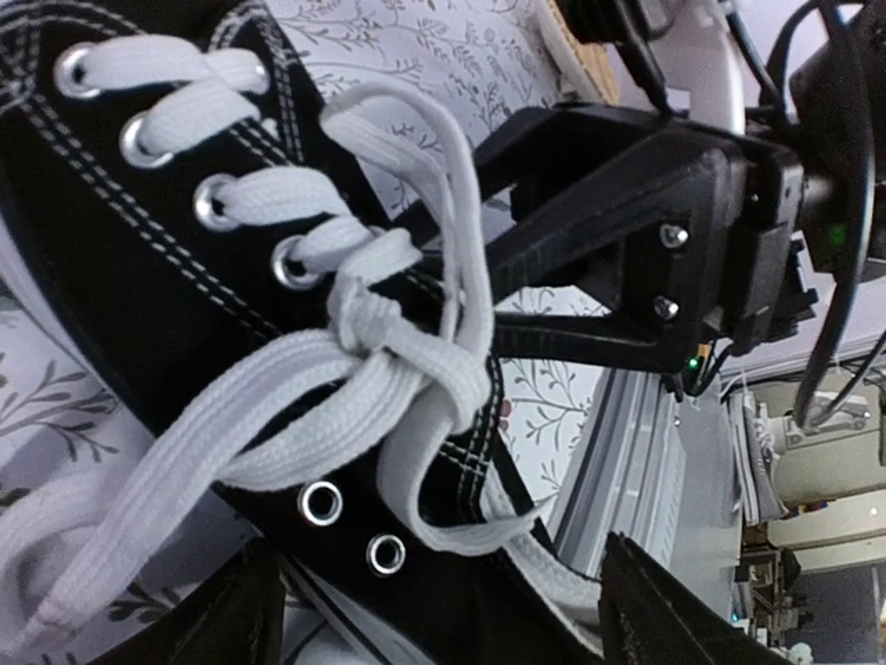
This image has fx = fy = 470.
If the shoe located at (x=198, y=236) were pushed directly toward the centre of the photo, which way would it move in the image, left or right? Answer: Right.
Tap the knot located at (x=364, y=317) on its left side, camera view. Does the knot end up farther or closer, relative to the shoe? Answer: Farther.
